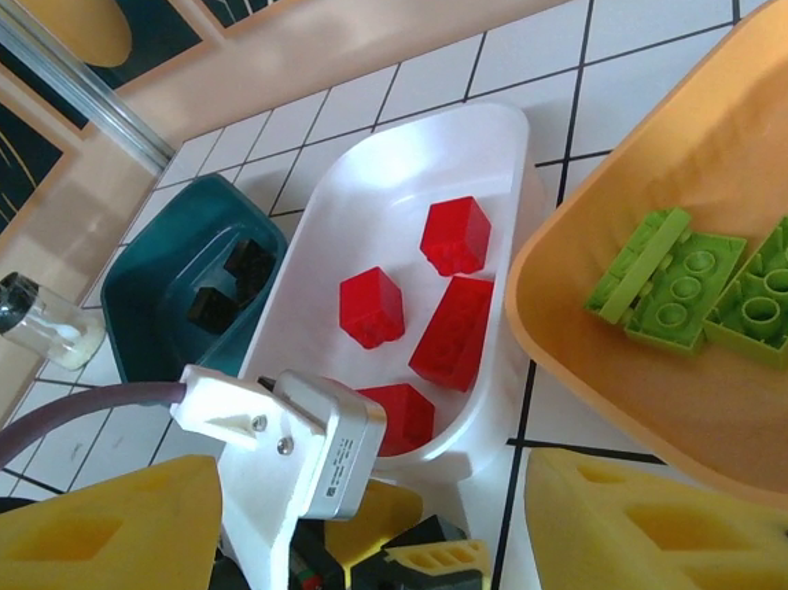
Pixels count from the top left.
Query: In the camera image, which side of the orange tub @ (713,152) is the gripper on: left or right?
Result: Left
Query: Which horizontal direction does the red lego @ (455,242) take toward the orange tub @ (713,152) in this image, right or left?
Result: Right
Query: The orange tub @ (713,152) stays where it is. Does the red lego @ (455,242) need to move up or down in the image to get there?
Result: Up
